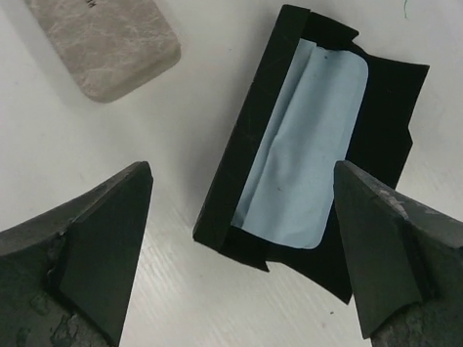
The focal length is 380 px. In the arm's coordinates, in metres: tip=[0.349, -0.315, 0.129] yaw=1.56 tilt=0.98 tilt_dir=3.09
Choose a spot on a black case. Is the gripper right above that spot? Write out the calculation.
Black case: pixel (248, 140)
Going straight down, the gripper lands at: (233, 164)
Gap right in the image ~ 0.010 m
Gap up in the image ~ 0.014 m
Image right, in the arm's axes = (cos(yaw), sin(yaw)) = (cos(1.56), sin(1.56)) = (0.011, 1.000)
Image up, in the arm's axes = (-sin(yaw), cos(yaw)) = (-1.000, 0.011)
Move = gap right * image right + gap up * image up = 0.010 * (0.011, 1.000) + 0.014 * (-1.000, 0.011) = (-0.014, 0.010) m
Goal = tip + move = (0.349, -0.315) + (-0.014, 0.010) = (0.335, -0.305) m
Distance to move = sqrt((-0.014)**2 + 0.010**2) = 0.017 m
Lined up (within 0.02 m)? 0.017 < 0.02, so yes
